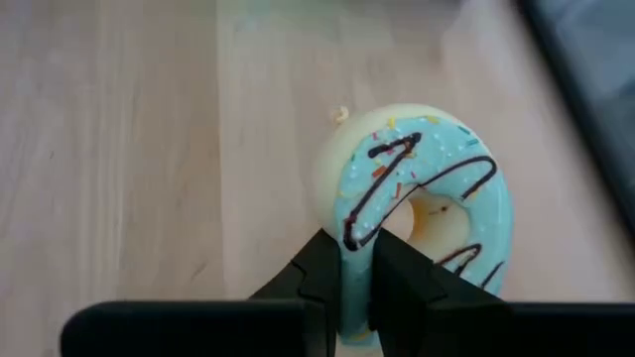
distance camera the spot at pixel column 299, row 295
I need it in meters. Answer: Roughly 0.060 m.
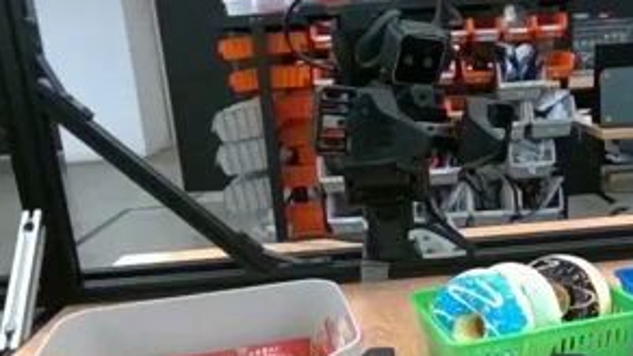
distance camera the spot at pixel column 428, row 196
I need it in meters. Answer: Roughly 0.753 m.
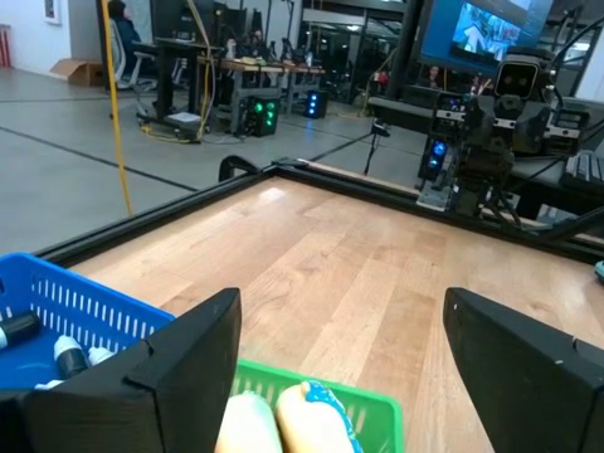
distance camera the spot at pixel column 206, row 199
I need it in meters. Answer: Roughly 0.612 m.
